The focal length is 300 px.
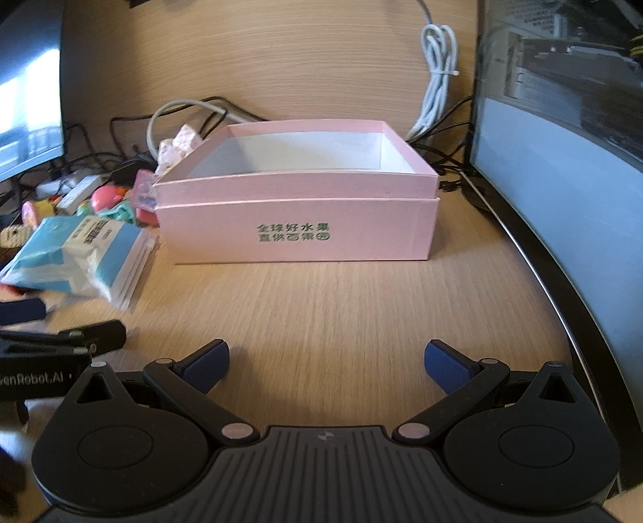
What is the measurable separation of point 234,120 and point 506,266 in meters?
0.388

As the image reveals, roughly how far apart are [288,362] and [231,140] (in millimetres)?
296

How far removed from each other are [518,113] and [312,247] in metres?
0.219

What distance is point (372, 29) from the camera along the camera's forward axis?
0.295 meters

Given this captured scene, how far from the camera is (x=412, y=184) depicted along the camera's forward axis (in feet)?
0.593

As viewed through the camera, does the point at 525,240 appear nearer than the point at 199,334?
No

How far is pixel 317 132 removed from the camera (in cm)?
33.9

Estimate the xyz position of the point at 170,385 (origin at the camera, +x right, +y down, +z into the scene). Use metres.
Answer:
(-0.043, 0.031, 0.071)

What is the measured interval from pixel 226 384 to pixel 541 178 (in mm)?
256

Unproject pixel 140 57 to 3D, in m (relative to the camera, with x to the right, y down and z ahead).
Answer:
(-0.296, -0.340, 0.316)

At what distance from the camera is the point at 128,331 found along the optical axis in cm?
16.5

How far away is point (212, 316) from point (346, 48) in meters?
0.363

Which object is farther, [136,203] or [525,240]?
[136,203]

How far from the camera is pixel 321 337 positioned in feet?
0.550

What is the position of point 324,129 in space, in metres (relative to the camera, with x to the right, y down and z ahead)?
(-0.002, -0.172, 0.336)

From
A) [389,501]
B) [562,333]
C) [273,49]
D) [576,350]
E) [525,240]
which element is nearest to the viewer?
[389,501]

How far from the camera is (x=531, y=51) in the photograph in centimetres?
15.8

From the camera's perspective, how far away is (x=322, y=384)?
14.4 centimetres

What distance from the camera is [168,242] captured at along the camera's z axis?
0.207 m

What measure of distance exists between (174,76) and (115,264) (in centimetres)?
34.4

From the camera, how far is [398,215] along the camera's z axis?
0.636 ft

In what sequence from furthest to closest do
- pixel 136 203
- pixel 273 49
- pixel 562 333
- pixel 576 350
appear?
pixel 273 49
pixel 136 203
pixel 562 333
pixel 576 350
